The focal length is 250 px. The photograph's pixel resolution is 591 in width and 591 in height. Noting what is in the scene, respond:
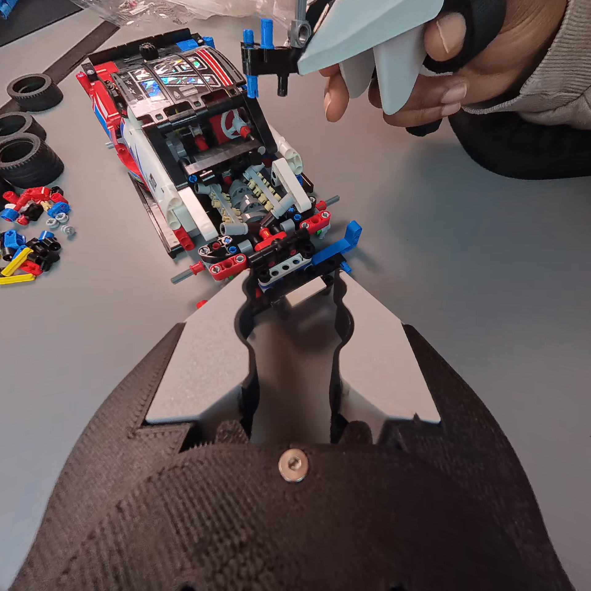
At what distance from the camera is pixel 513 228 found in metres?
0.196

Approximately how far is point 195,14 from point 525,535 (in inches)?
20.52

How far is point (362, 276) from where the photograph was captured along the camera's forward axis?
17.9cm

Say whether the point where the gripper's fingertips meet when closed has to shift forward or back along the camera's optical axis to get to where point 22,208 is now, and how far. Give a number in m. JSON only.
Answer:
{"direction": "forward", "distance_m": 0.045}

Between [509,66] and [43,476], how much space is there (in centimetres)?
36.6

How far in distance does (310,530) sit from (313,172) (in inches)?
9.24

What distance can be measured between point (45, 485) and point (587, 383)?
1.012 feet

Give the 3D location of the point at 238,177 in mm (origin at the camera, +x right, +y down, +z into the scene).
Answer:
(-41, -86, 180)

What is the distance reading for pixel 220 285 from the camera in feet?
0.580

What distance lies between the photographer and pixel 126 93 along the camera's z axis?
15.0 cm

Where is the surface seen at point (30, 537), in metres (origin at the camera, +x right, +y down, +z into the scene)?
(-0.128, 0.117, 0.120)

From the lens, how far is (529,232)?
0.636 feet

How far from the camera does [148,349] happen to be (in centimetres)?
15.8

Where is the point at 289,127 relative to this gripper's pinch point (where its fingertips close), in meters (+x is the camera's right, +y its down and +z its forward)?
(-0.006, -0.153, 0.094)

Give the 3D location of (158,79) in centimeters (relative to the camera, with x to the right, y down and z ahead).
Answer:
(-8.7, -13.7, 15.7)

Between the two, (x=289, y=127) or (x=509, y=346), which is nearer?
(x=509, y=346)

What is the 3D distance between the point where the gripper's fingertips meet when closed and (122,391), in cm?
10.5

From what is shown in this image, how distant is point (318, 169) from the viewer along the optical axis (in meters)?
0.223

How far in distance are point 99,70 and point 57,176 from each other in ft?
0.311

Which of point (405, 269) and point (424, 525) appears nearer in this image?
point (424, 525)

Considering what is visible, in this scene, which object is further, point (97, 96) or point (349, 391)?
point (97, 96)

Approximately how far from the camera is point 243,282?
11.8 cm

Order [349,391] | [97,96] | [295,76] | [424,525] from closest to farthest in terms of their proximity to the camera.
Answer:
1. [424,525]
2. [349,391]
3. [97,96]
4. [295,76]

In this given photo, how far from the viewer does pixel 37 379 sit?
150 mm

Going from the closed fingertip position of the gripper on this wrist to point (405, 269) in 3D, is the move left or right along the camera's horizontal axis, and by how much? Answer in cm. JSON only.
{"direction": "right", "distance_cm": 8.0}

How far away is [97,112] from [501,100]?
0.314 metres

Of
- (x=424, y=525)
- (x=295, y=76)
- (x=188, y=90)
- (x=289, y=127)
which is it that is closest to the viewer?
(x=424, y=525)
